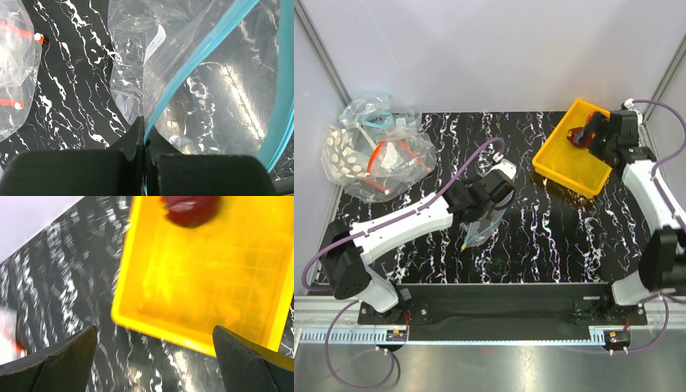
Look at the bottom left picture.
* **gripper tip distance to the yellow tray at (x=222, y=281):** 21.1 centimetres
